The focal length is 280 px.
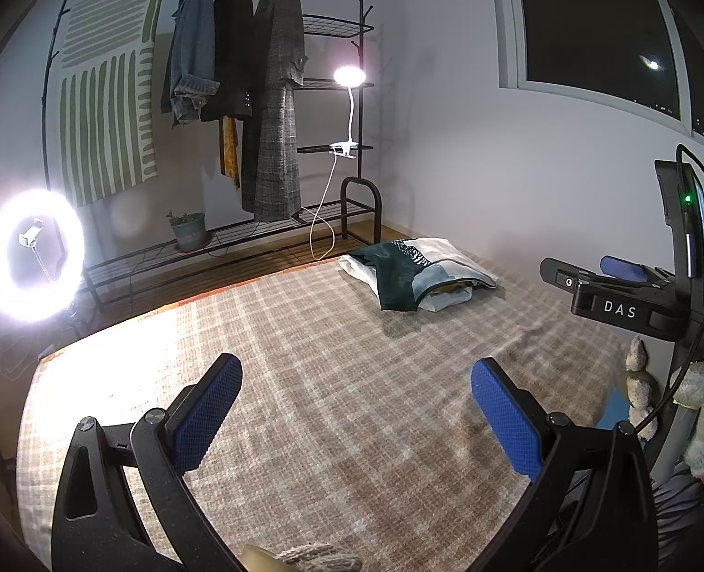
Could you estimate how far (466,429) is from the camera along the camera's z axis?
29.0 cm

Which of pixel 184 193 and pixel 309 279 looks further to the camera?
pixel 184 193

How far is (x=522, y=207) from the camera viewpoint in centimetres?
101.8

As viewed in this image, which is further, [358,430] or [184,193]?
[184,193]

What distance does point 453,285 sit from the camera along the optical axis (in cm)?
53.8

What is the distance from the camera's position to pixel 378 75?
1425mm

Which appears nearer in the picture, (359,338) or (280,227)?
(359,338)

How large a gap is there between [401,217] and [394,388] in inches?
59.61

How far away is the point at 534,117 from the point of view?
80.5 centimetres

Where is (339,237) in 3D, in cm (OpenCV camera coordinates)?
(-7.3, -27.7, 159.6)

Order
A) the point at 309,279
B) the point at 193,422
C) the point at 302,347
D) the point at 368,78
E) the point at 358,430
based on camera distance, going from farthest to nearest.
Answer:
the point at 368,78
the point at 309,279
the point at 302,347
the point at 358,430
the point at 193,422

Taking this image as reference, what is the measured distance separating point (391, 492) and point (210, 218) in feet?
4.903

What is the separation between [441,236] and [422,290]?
1.090 metres

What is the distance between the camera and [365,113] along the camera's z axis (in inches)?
60.14

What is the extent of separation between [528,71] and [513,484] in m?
1.450

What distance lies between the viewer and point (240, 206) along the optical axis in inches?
55.71

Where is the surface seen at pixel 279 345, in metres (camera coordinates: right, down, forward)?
(-0.114, 0.094, 0.427)

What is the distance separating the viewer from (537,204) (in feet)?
3.112

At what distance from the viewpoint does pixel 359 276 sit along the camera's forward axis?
577 millimetres

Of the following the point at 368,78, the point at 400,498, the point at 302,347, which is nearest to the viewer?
the point at 400,498

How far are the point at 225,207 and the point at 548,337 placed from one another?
1.510m

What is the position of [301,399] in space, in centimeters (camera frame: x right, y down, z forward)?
(-6.6, 14.8, 34.1)

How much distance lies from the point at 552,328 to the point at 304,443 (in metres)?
0.484
